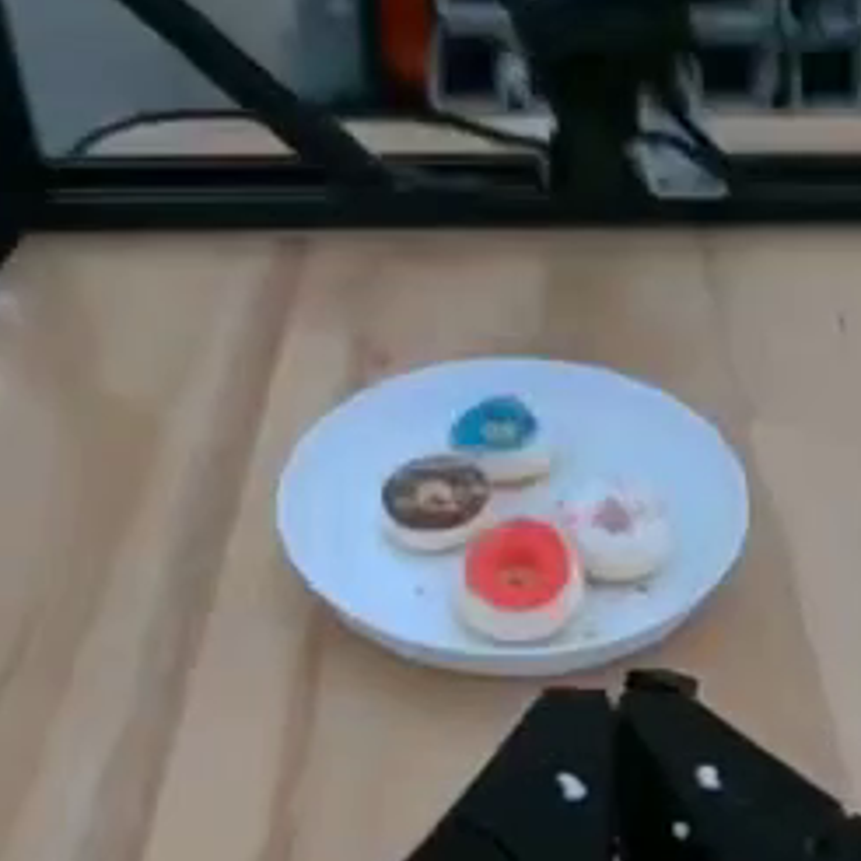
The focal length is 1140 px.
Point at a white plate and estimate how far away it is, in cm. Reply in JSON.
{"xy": [621, 428], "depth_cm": 52.3}
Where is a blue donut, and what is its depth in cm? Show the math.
Pixel: (498, 428)
Endpoints: (451, 428), (538, 420)
Size in pixels = sqrt((538 - 451)^2 + (428 - 420)^2) = 87 px
Actual size ≈ 4.0 cm
Distance = focal length * actual size / size in pixels = 1140 * 4.0 / 87 = 52.4 cm
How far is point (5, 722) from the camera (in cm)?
41.1
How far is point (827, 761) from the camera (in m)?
0.394
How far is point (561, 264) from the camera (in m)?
0.688
